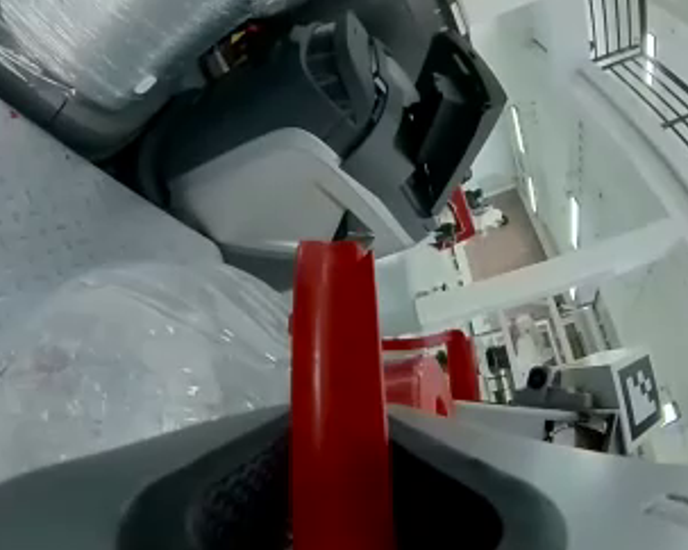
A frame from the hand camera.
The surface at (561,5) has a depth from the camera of 2.72 m.
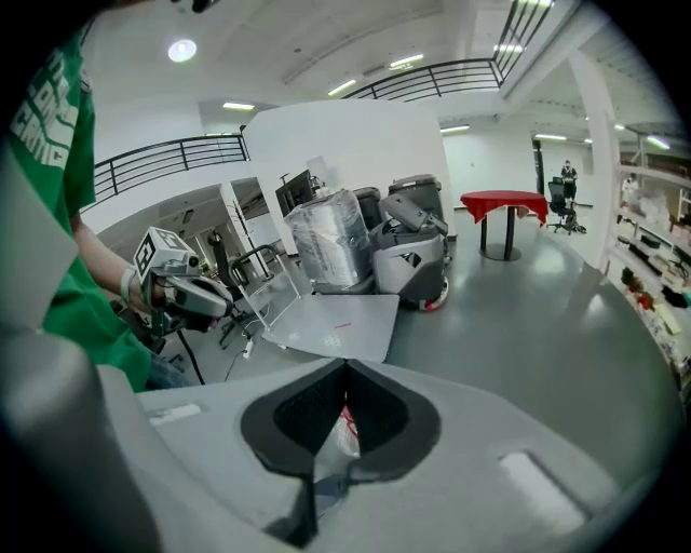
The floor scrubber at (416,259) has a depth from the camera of 1.08 m.
